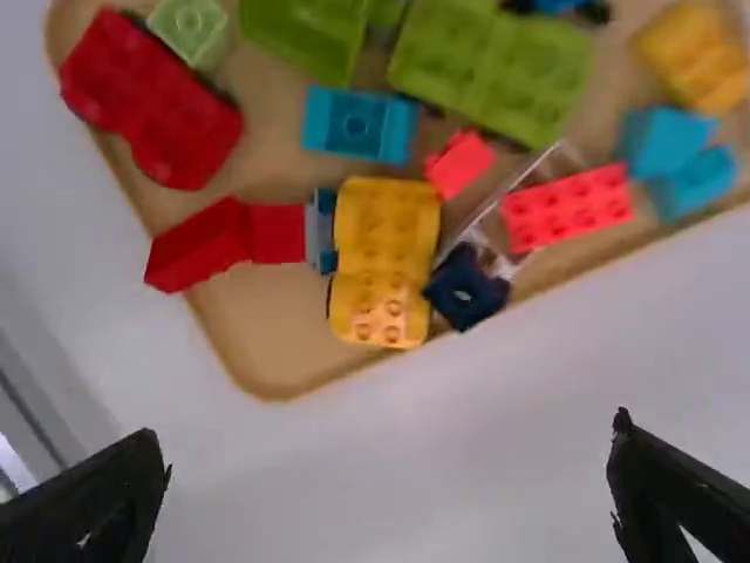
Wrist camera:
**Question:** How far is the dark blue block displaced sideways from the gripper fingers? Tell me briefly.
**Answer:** About 41 millimetres right, I think.

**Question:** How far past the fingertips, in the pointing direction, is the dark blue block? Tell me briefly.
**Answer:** Looks like 140 millimetres.

